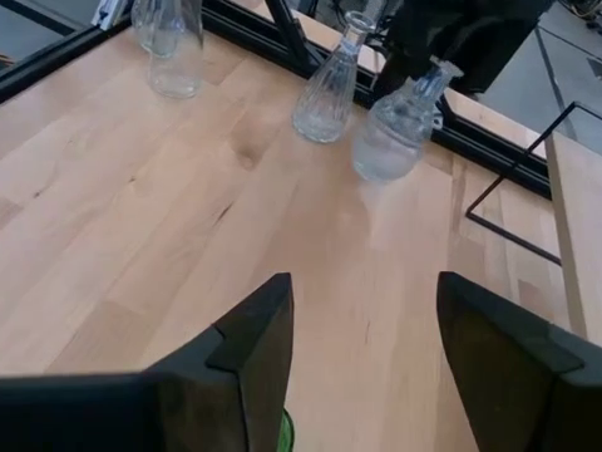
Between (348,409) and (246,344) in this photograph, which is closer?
(246,344)

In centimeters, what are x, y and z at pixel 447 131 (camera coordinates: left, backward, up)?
(-21.7, -59.0, 14.1)

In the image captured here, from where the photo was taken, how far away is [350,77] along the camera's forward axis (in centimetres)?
46.1

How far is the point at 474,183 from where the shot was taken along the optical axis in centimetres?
56.2

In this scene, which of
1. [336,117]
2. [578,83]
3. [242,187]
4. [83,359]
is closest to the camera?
[83,359]

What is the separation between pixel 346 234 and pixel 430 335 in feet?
0.429

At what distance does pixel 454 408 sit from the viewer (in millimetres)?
343

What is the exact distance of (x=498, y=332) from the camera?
2.80 inches

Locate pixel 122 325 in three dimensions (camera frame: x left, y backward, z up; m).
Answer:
(0.131, -0.305, -0.073)

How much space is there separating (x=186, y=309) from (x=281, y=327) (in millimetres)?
261

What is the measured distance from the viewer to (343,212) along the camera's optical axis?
1.466 ft

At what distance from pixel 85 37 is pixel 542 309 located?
2.026ft

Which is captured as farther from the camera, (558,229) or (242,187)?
(242,187)

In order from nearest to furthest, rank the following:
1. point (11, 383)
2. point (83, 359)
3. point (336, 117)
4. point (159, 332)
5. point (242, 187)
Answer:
point (11, 383) → point (83, 359) → point (159, 332) → point (242, 187) → point (336, 117)

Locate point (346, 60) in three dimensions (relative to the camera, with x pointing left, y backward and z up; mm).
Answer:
(-51, -446, 183)

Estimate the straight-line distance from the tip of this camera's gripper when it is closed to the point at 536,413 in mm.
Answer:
53

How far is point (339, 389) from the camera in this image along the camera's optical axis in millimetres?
324

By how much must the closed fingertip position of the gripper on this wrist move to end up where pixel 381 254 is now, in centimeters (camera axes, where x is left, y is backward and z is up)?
(-7.0, -31.8, -1.2)

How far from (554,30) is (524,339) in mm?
4994

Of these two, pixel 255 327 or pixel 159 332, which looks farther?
pixel 159 332

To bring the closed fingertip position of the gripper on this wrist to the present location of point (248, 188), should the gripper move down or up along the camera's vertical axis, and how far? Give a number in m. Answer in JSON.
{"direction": "up", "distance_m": 0.056}

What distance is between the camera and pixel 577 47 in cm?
379.7

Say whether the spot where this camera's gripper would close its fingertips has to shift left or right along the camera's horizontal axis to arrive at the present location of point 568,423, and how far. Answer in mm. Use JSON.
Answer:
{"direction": "right", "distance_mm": 21}

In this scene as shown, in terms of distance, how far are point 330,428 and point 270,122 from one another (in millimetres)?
350

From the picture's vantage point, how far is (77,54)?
0.473 meters

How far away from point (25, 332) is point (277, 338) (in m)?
0.275

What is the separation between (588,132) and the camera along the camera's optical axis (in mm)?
2867
